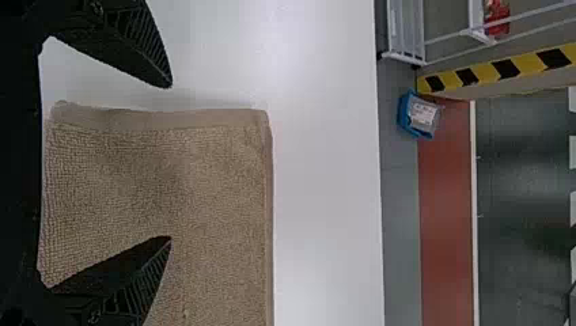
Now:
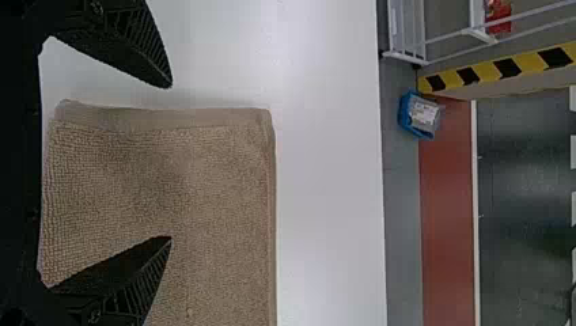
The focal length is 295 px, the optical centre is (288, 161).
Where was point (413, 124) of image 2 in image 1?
[412, 124]
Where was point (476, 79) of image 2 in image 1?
[475, 80]
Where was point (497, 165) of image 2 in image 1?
[497, 165]
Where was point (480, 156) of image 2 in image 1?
[479, 157]
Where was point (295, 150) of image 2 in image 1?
[293, 151]
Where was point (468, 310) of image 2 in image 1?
[466, 310]
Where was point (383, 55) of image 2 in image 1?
[382, 55]
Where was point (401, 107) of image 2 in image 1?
[400, 108]
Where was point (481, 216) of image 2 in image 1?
[480, 216]
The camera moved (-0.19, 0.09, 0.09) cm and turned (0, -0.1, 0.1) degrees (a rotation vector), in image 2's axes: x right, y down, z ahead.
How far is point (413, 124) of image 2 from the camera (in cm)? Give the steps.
In image 1: (412, 124)
Lens distortion: small
With the camera's turn undone = (412, 124) rotated by (0, 0.1, -0.1) degrees = (413, 124)
Disparity in x = 413 - 413 = 0 px, too small to triangulate
Depth ~ 177.6 cm
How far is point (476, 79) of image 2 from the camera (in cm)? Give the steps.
In image 1: (475, 80)
Lens distortion: small
With the camera's turn undone = (475, 80) rotated by (0, 0.1, -0.1) degrees = (476, 80)
Disparity in y = 80 - 79 = 1 px, too small to triangulate
Depth ~ 166.1 cm
